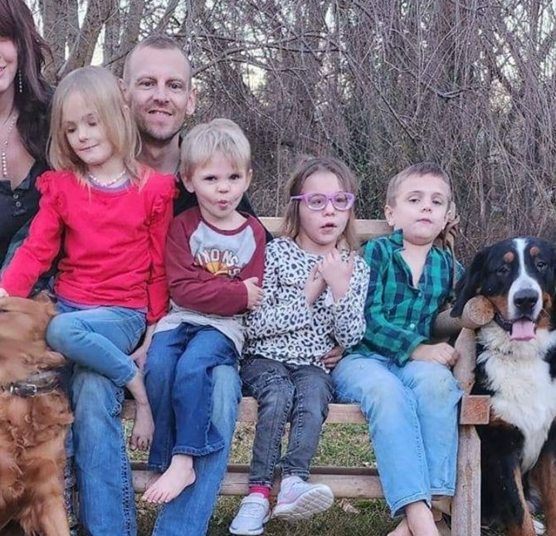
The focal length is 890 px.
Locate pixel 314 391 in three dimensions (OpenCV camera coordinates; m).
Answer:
(0.13, 0.44, 3.19)

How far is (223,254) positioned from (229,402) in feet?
1.87

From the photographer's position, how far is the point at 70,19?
5705mm

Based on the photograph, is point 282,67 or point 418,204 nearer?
point 418,204

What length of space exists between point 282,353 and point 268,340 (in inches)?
3.0

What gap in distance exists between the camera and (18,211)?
3312mm

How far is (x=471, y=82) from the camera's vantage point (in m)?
5.07

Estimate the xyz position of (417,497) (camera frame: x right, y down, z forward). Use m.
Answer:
(0.49, 0.80, 3.08)

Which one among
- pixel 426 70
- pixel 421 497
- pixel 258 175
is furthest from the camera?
pixel 258 175

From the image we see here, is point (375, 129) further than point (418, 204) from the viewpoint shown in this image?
Yes

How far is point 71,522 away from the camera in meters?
3.19

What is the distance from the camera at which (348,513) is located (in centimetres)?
390

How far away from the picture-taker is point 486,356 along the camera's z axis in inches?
135

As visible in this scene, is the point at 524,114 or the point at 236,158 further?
the point at 524,114

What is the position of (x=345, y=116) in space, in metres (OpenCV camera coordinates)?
(0.42, -0.94, 5.55)

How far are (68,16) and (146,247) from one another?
2979 mm

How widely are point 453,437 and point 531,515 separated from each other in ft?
2.07

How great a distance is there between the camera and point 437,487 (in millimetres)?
3176

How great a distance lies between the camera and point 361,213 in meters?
6.92

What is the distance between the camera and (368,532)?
3613 millimetres

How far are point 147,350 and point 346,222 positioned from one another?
953 millimetres

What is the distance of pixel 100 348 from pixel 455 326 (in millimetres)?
1382

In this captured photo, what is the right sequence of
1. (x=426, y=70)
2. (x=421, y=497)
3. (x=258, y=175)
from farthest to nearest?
1. (x=258, y=175)
2. (x=426, y=70)
3. (x=421, y=497)
